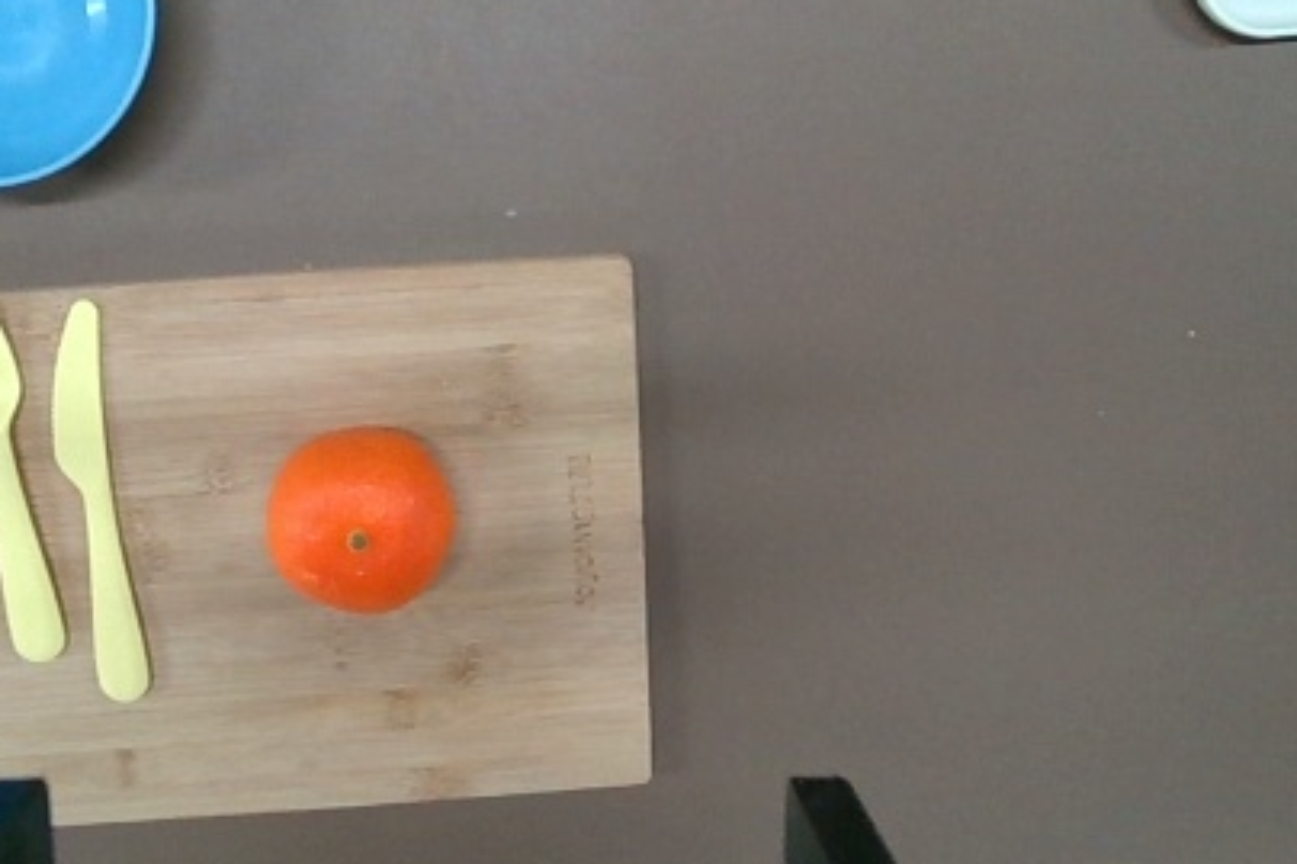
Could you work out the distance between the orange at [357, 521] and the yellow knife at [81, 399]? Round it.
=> 0.14 m
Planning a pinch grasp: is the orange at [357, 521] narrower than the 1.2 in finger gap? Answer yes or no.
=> no
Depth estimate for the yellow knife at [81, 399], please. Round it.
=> 0.52 m
